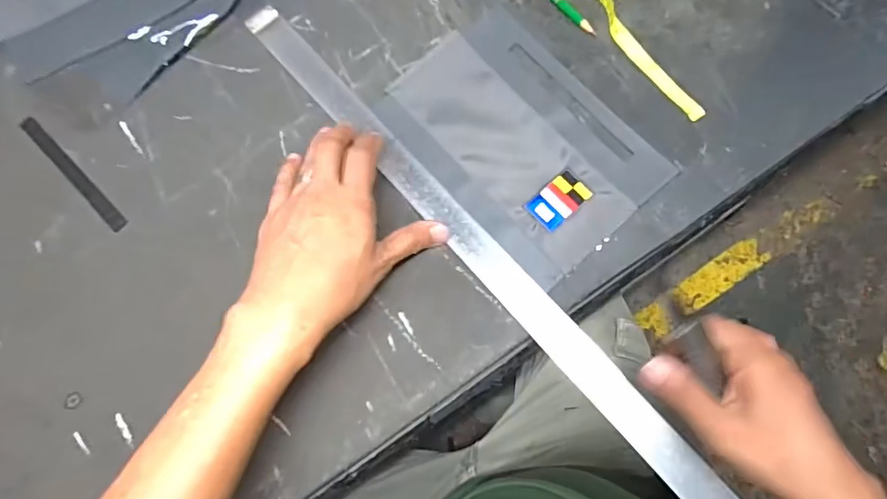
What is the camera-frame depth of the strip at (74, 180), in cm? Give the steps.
Edge pixels: (24, 119), (122, 228)
Actual size parallel to the image plane ≈ 12.3 cm
Size in the image = sqrt((122 - 24)^2 + (228 - 119)^2) = 147 px
Focal length ≈ 510 px
Distance = focal length * actual size / size in the image = 510 * 12.3 / 147 = 42.7 cm
